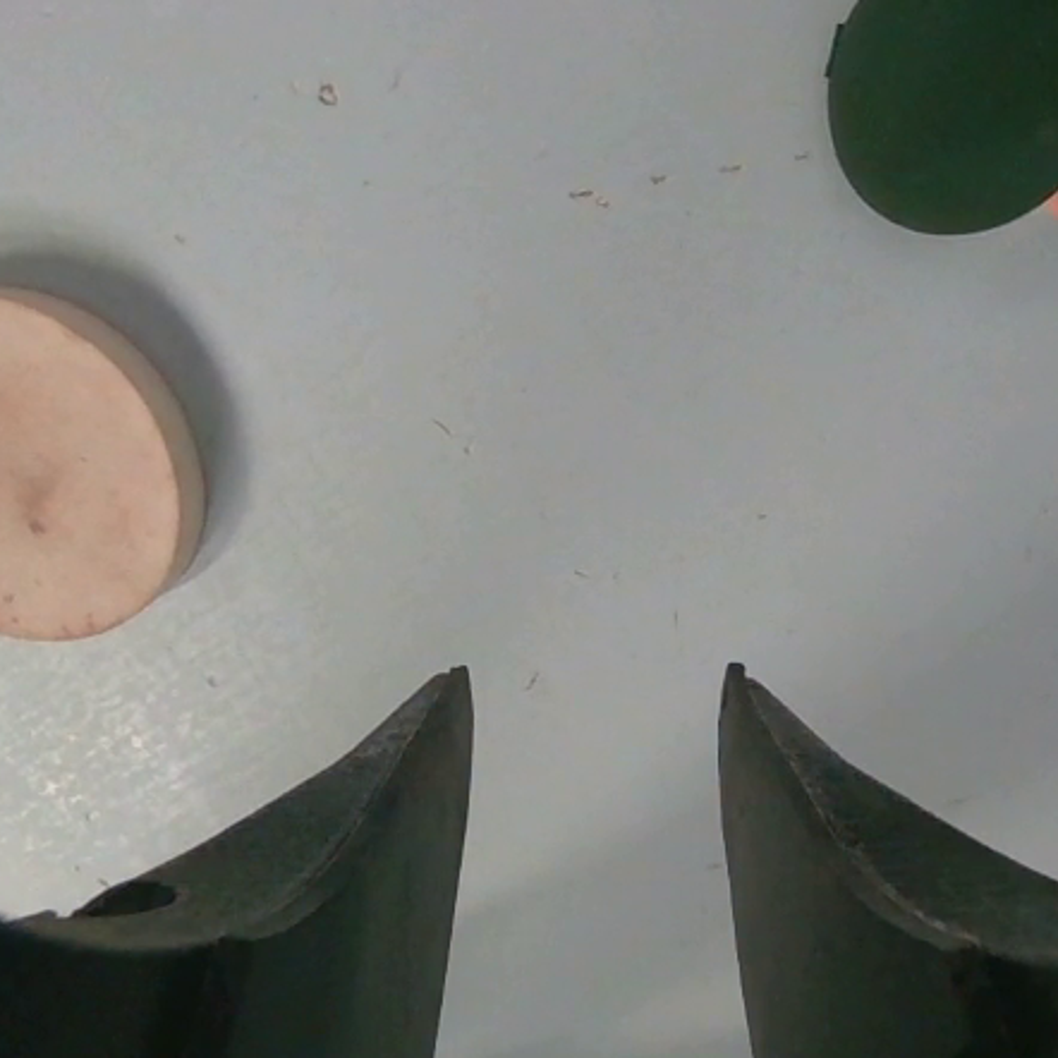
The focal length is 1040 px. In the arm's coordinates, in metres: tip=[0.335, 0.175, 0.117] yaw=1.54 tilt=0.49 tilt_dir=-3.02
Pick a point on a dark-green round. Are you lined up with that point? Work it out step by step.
Dark-green round: pixel (970, 82)
Where the gripper would land: (627, 476)
Offset right in the image ~ 0.062 m
Offset up in the image ~ 0.084 m
Image right, in the arm's axes = (cos(yaw), sin(yaw)) = (cos(1.54), sin(1.54)) = (0.031, 1.000)
Image up, in the arm's axes = (-sin(yaw), cos(yaw)) = (-1.000, 0.031)
Move = offset right * image right + offset up * image up = 0.062 * (0.031, 1.000) + 0.084 * (-1.000, 0.031) = (-0.082, 0.065) m
Goal = tip + move = (0.335, 0.175) + (-0.082, 0.065) = (0.253, 0.240) m
Distance to move = sqrt((-0.082)**2 + 0.065**2) = 0.105 m
Lined up (within 0.02 m)? 0.105 >= 0.02, so no
